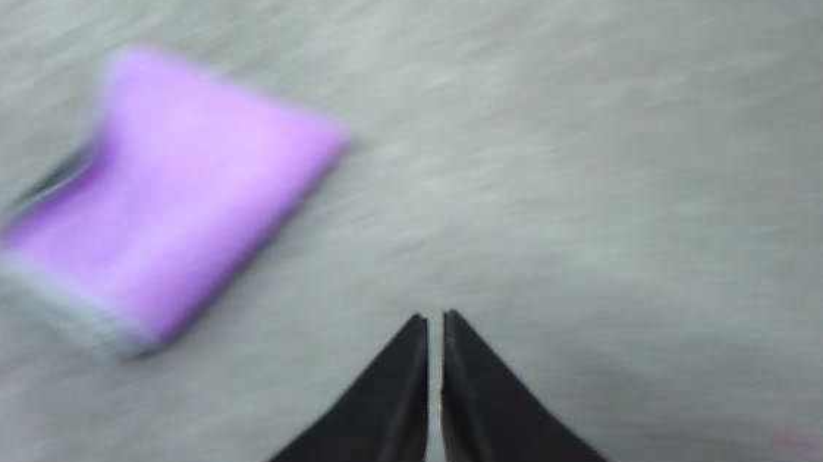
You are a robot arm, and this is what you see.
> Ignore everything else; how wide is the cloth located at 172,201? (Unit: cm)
Maybe 13.4 cm.
